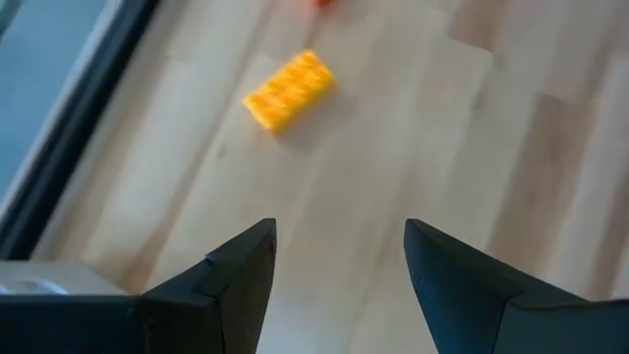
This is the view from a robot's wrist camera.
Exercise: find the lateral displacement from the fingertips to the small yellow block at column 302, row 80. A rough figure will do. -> Estimate: 2 cm to the left.
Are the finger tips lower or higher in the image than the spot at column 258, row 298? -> The finger tips are higher in the image.
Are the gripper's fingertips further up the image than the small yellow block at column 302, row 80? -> No.
